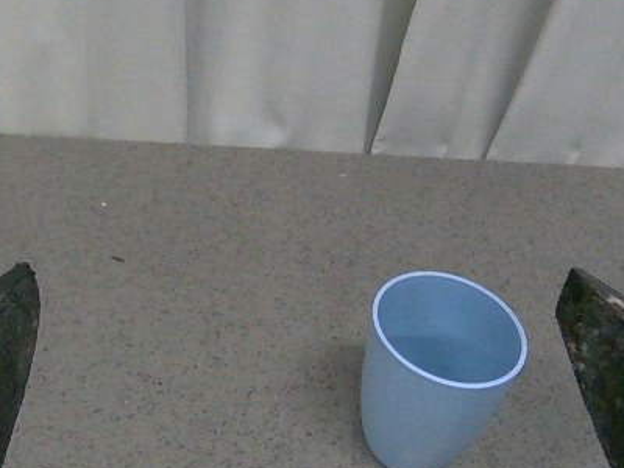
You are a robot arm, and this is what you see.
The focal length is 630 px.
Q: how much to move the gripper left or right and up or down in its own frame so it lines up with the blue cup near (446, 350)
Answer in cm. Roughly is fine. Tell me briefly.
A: Move 12 cm right and 21 cm down.
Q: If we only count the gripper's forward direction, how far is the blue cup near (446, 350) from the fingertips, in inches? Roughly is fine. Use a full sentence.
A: The fingertips would come level with the blue cup near (446, 350) after a forward move of 8 in.
